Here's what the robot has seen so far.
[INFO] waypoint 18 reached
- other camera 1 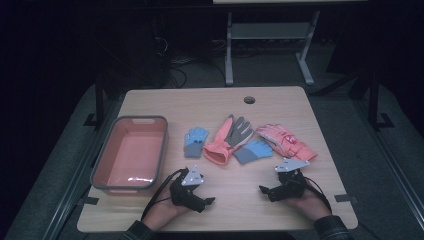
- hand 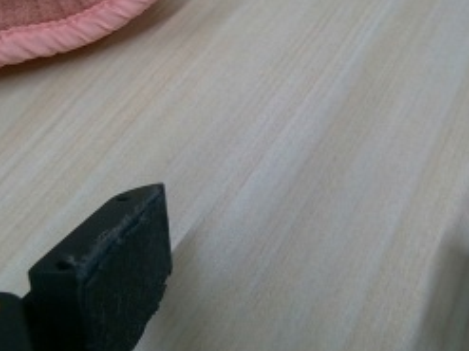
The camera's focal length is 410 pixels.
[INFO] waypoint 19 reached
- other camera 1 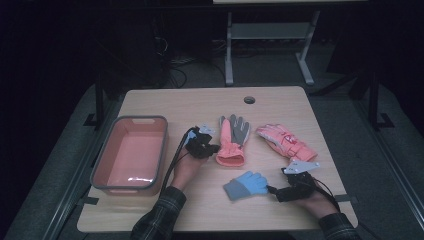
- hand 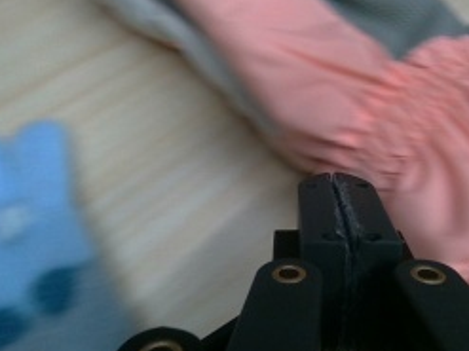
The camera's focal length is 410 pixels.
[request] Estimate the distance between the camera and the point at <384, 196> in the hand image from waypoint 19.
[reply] 4.0in
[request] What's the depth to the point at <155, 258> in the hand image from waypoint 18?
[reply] 3.4in
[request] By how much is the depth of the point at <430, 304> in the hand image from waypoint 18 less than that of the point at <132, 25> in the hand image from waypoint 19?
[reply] 2.8in
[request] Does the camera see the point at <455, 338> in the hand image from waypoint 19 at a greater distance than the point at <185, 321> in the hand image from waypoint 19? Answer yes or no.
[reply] no
